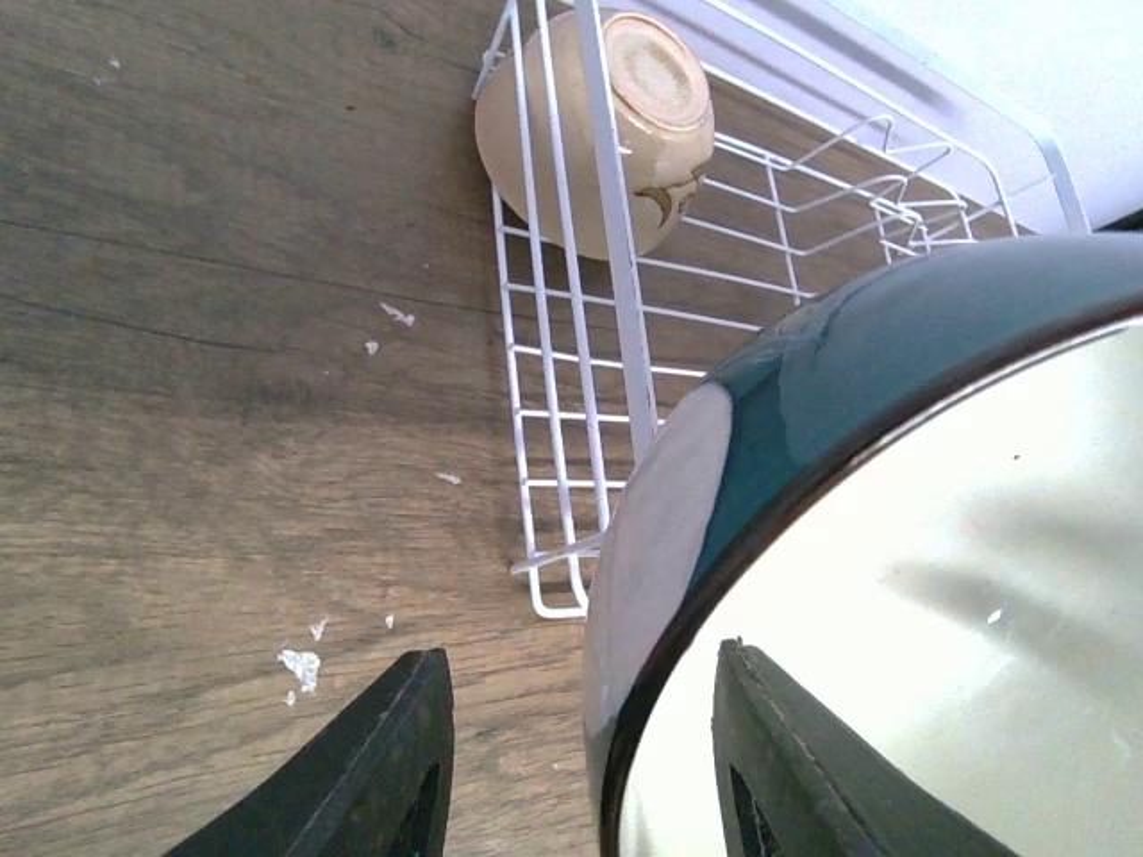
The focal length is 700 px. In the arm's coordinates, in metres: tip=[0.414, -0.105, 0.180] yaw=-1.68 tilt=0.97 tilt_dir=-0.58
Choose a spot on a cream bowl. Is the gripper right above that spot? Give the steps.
Cream bowl: at (538, 150)
Spot straight below the gripper: (583, 689)
Gap right in the picture ≈ 0.055 m, after correcting for the viewing angle (in raw pixels, the point is left of the landing spot)
Gap up in the picture ≈ 0.217 m
Picture right, in the arm's axes = (cos(yaw), sin(yaw)) = (cos(-1.68), sin(-1.68)) = (-0.109, -0.994)
Picture up, in the arm's axes = (-sin(yaw), cos(yaw)) = (0.994, -0.109)
Move = gap right * picture right + gap up * picture up = 0.055 * (-0.109, -0.994) + 0.217 * (0.994, -0.109) = (0.210, -0.078) m
Goal = tip + move = (0.414, -0.105) + (0.210, -0.078) = (0.624, -0.183) m
Distance to move = sqrt(0.210^2 + (-0.078)^2) = 0.224 m
Lined up (within 0.02 m)? 0.224 >= 0.02, so no
